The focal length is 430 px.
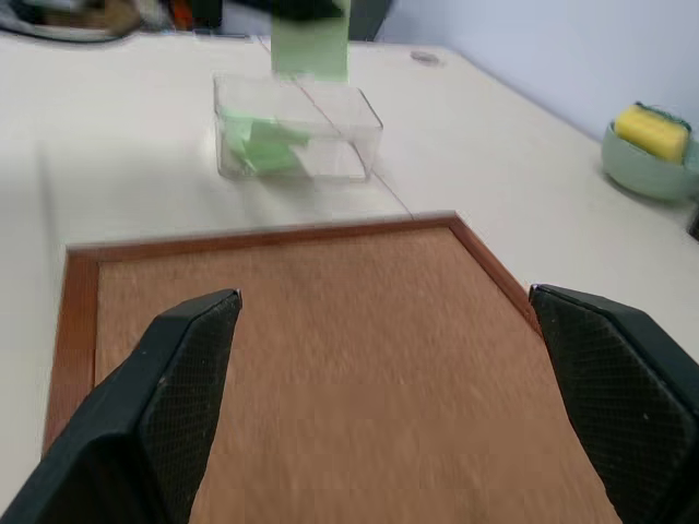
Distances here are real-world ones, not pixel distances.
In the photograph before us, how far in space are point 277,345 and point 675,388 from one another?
0.641 feet

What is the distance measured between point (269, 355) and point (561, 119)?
0.65 metres

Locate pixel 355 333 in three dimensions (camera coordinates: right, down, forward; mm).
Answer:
(5, 42, 251)

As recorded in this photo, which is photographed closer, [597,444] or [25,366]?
[597,444]

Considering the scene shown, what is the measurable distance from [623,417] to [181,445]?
0.07m

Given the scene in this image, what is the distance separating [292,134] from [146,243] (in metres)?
0.16

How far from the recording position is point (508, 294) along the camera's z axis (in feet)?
1.00

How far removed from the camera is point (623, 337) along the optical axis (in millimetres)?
70

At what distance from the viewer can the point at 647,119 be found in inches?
18.24

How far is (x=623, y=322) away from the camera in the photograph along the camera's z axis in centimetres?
7.2

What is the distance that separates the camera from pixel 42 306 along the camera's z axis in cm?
23.4

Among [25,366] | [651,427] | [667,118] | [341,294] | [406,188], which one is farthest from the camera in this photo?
[667,118]

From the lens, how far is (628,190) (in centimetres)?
50.9

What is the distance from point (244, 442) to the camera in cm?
19.0

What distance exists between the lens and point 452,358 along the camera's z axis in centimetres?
25.0

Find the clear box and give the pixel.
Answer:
[297, 141]

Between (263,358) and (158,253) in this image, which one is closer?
(263,358)

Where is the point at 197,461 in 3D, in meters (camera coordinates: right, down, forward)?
(-0.026, 0.035, 0.073)
